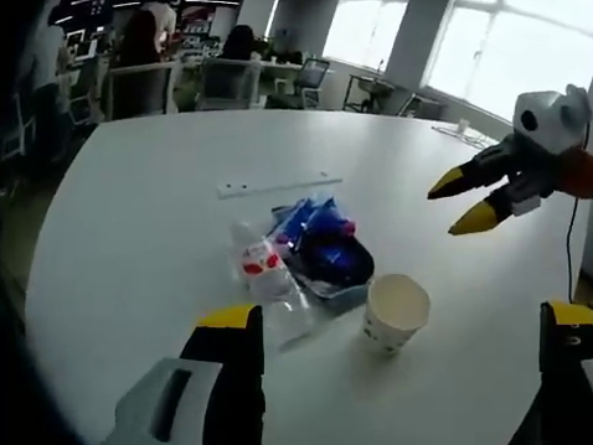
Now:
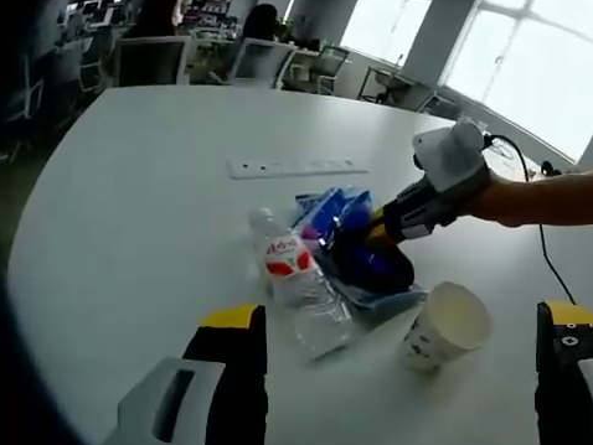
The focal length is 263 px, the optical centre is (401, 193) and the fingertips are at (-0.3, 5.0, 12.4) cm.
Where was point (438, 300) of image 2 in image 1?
[379, 289]
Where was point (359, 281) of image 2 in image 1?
[323, 277]
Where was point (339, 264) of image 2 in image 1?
[307, 263]
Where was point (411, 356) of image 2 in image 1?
[365, 339]
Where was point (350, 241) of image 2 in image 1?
[316, 242]
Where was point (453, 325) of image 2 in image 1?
[392, 310]
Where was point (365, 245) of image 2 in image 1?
[330, 246]
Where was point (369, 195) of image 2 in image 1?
[333, 201]
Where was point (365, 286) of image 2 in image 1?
[329, 280]
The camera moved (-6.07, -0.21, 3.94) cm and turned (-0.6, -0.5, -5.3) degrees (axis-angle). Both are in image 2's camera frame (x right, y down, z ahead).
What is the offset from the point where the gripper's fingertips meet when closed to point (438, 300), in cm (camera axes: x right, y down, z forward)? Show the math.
Match in image 1: (379, 289)
Lens distortion: too large to triangulate
Estimated depth: about 21.8 cm
Right of the camera: about 3.3 cm
Down from the camera: about 9.5 cm
Offset = (right, down, depth) - fingertips = (3.3, 9.5, 21.8) - (-0.3, 5.0, 12.4) = (3.6, 4.5, 9.4) cm
Would closing now pinch that exact spot? no
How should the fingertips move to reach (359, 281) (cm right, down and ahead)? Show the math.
Match in image 1: (323, 277)
Lens distortion: too large to triangulate
Estimated depth: about 27.4 cm
Right of the camera: about -4.7 cm
Down from the camera: about 9.7 cm
Offset = (right, down, depth) - fingertips = (-4.7, 9.7, 27.4) - (-0.3, 5.0, 12.4) = (-4.4, 4.7, 15.0) cm
Would closing now pinch that exact spot? no
